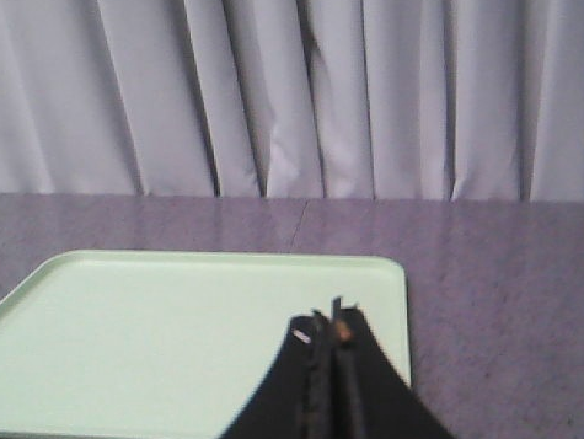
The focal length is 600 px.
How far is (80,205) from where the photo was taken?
2.781 feet

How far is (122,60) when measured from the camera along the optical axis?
2.583 feet

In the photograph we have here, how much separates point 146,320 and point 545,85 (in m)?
0.536

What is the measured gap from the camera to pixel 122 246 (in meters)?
0.722

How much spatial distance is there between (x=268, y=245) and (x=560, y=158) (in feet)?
1.290

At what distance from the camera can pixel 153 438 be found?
0.421m

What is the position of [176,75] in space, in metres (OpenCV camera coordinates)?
(-0.151, -0.188, 0.794)

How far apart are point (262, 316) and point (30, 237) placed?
14.19 inches

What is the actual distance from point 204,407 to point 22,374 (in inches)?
6.34

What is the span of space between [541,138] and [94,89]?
59.1cm

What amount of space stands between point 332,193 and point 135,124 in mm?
284

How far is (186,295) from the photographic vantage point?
23.49 inches

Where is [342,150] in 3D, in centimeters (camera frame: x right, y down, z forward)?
(6.8, -9.3, 80.9)

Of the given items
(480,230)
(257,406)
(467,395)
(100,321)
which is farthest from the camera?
(480,230)

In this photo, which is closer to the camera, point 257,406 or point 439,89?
point 257,406

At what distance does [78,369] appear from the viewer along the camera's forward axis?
19.85 inches

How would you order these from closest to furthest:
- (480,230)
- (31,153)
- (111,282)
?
1. (111,282)
2. (480,230)
3. (31,153)

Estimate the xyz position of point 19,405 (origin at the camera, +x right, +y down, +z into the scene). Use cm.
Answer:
(-20.3, 13.8, 47.1)

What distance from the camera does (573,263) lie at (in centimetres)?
63.2

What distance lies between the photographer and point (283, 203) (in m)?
0.822

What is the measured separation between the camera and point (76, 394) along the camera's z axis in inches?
18.79

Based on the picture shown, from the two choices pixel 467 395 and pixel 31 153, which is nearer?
pixel 467 395

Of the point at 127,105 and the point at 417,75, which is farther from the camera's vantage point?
the point at 127,105
